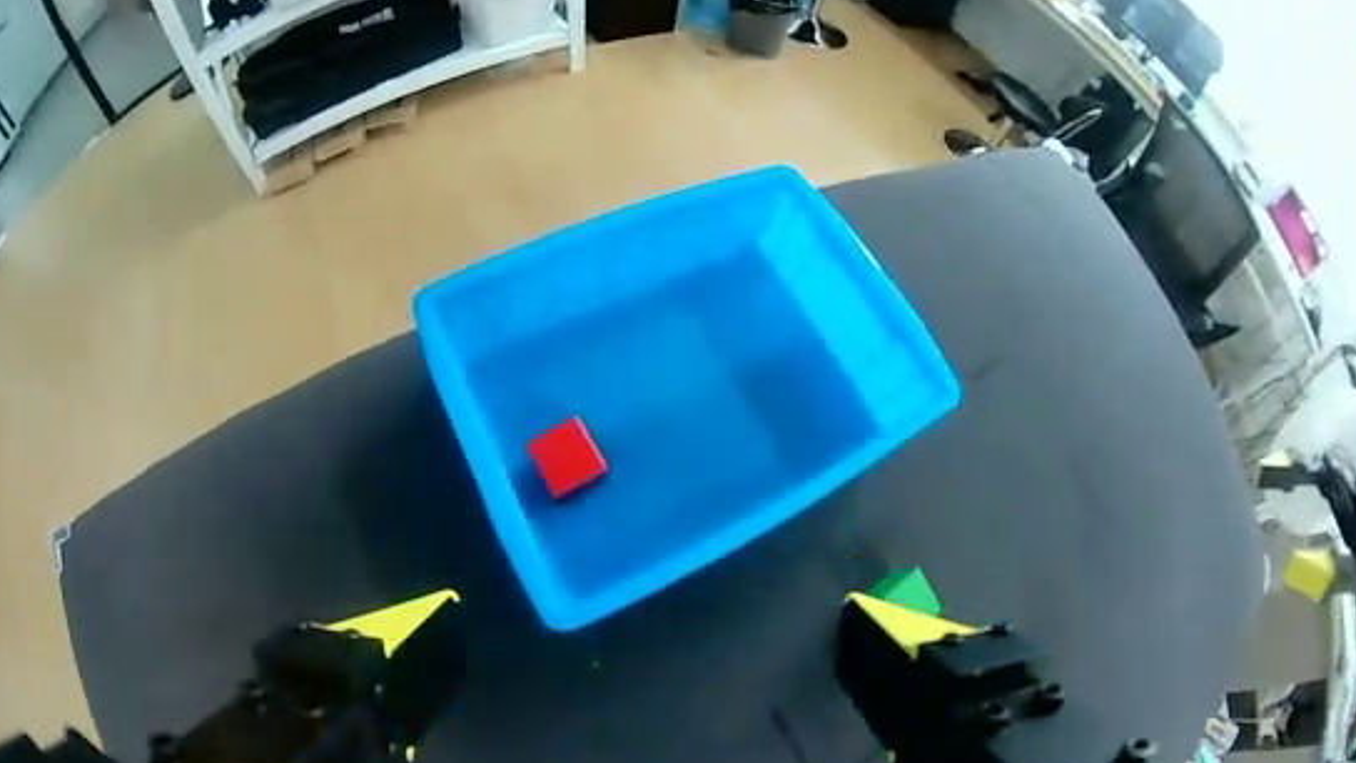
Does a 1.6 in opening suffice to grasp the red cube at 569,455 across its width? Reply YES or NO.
YES
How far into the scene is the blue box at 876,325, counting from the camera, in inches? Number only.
10.6
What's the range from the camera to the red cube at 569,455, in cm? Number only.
24.4
